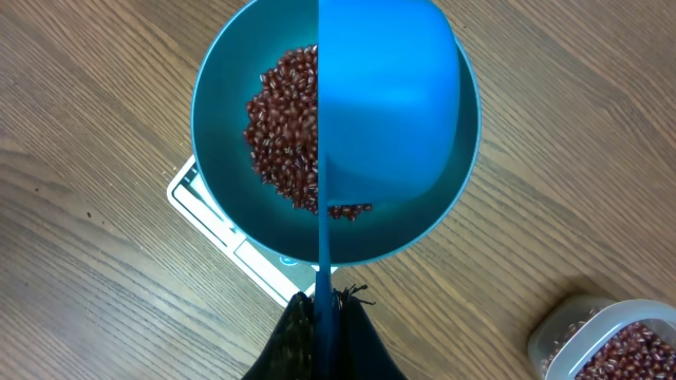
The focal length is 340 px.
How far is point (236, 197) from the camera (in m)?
0.22
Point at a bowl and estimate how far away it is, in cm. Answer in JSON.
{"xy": [217, 106], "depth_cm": 21.7}
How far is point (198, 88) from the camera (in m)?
0.20
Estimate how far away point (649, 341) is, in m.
0.26
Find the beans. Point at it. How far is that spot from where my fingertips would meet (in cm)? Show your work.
Where the fingertips would meet: pixel (334, 314), depth ≈ 9.5 cm
Beans: pixel (283, 121), depth ≈ 24.1 cm
Ahead = object depth - fingertip depth = 24.1 - 9.5 = 14.6 cm
Right of the fingertips ≈ -3.6 cm
Down from the fingertips ≈ -8.2 cm
Distance = sqrt(ahead^2 + right^2 + down^2) = sqrt(14.6^2 + (-3.6)^2 + (-8.2)^2) = 17.1 cm
